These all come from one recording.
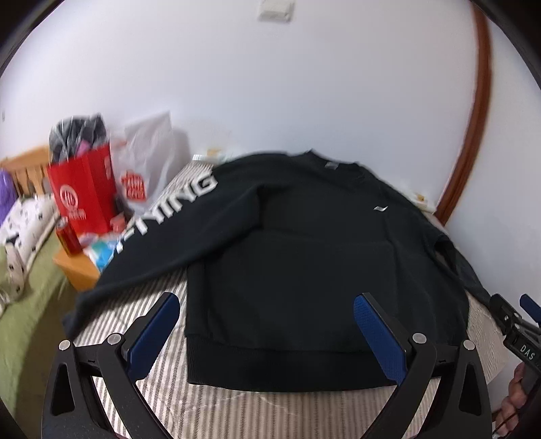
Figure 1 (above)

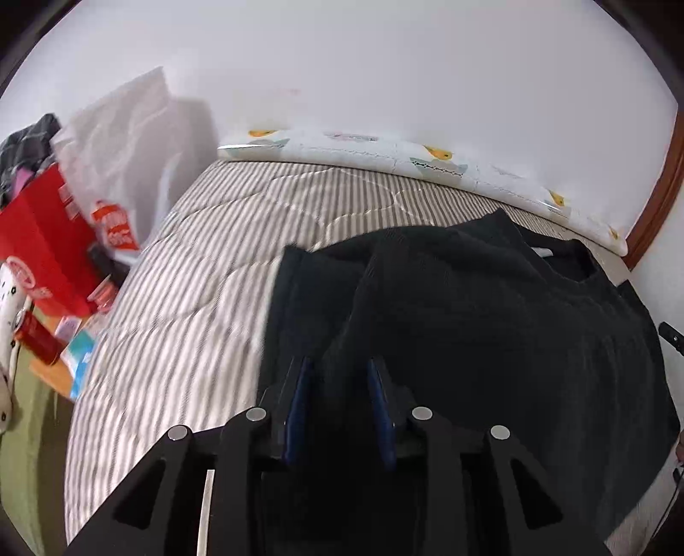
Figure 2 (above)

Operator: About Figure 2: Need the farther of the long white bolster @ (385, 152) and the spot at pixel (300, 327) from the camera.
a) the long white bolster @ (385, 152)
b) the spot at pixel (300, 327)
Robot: a
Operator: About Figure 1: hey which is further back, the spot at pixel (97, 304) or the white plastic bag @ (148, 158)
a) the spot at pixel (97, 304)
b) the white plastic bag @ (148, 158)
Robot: b
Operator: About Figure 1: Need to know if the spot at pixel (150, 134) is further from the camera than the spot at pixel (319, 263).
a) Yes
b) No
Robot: a
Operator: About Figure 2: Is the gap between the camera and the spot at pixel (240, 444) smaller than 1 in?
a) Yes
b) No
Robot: b
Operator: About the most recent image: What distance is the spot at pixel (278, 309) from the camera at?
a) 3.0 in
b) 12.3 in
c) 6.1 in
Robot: c
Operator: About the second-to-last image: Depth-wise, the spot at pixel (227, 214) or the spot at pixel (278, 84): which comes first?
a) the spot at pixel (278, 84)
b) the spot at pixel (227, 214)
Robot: b
